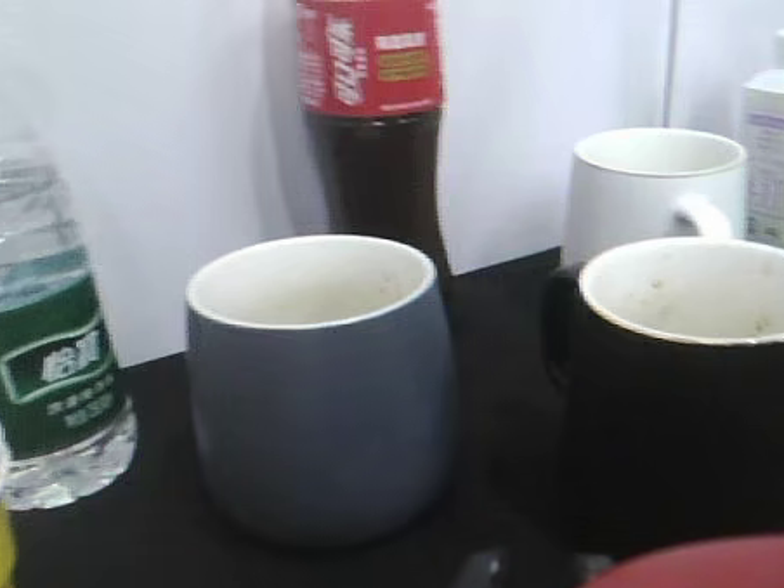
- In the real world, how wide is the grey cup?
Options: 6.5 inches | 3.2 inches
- 3.2 inches
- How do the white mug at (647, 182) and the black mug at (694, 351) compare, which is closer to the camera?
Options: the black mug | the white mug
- the black mug
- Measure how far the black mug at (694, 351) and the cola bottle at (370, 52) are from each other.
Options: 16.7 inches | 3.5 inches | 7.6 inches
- 7.6 inches
